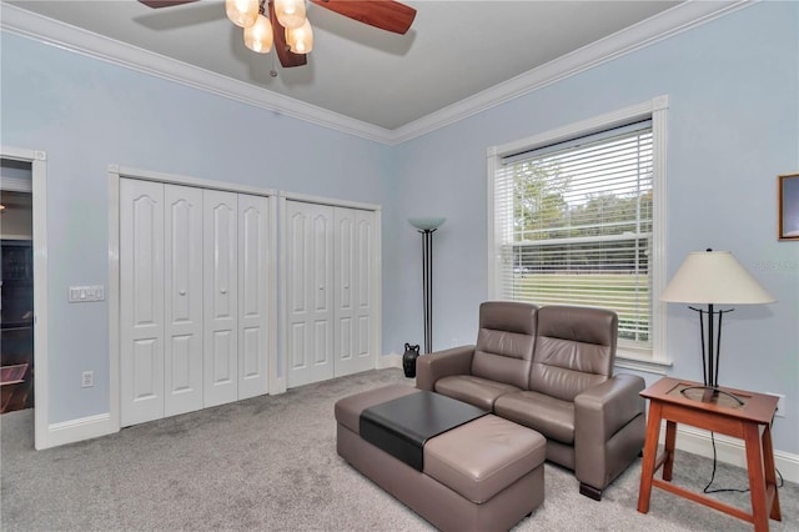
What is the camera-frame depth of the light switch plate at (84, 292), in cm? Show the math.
Edge pixels: (68, 294), (104, 293)
Physical size across the line of sight ≈ 27.3 cm
Size in the image = sqrt((104 - 68)^2 + (294 - 293)^2) = 36 px
Focal length ≈ 380 px
Distance = focal length * physical size / size in the image = 380 * 27.3 / 36 = 288.2 cm
